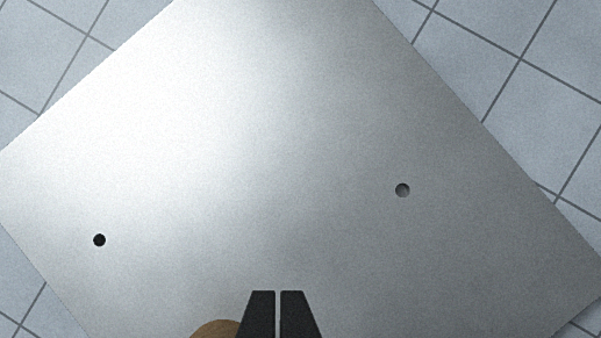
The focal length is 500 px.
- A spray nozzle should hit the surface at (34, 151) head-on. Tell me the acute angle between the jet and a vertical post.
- 0°
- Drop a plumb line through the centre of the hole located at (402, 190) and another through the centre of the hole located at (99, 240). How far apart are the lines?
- 0.117 meters
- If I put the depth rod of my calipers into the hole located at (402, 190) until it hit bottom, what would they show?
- 0.008 meters
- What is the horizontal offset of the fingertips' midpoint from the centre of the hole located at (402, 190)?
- 0.049 meters
